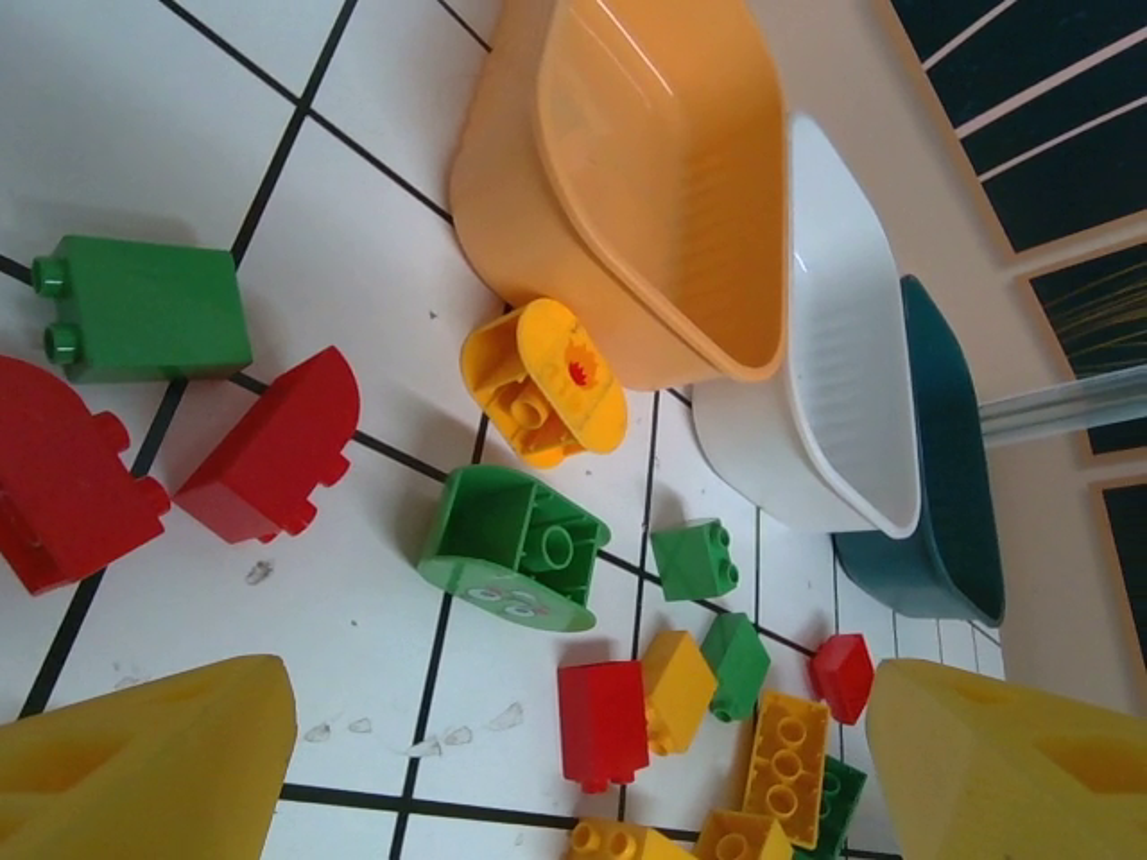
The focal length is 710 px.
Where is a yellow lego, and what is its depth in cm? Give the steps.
Position in the image: (534, 371)
Endpoints: (498, 319), (588, 451)
Size in the image = √((588 − 498)² + (451 − 319)²) = 160 px
Real size ≈ 5.8 cm
Depth = focal length × real size ÷ size in the image = 710 × 5.8 ÷ 160 = 25.7 cm
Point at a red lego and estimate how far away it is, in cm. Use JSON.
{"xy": [253, 484], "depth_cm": 16.3}
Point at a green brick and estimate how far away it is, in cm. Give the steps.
Position in the image: (146, 312)
Endpoints: (141, 242), (141, 380)
Size in the image = 380 − 242 = 138 px
Real size ≈ 3.4 cm
Depth = focal length × real size ÷ size in the image = 710 × 3.4 ÷ 138 = 17.5 cm
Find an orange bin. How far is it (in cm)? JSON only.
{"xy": [619, 178], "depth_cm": 36.6}
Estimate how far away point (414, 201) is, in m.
0.26
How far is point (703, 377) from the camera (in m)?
0.30
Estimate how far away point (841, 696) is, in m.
0.38
